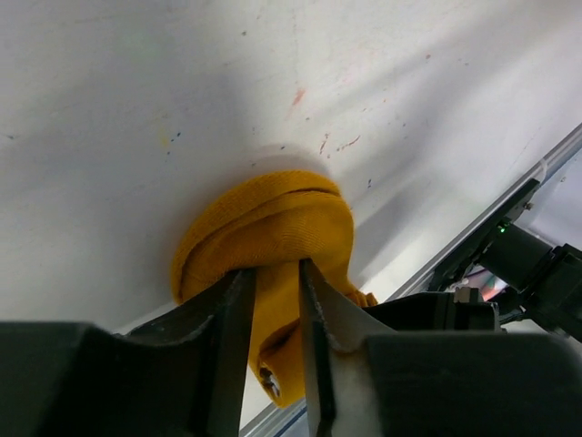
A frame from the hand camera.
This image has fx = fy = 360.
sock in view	Yes
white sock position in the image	Not visible
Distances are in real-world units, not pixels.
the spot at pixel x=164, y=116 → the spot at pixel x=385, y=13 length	8 cm
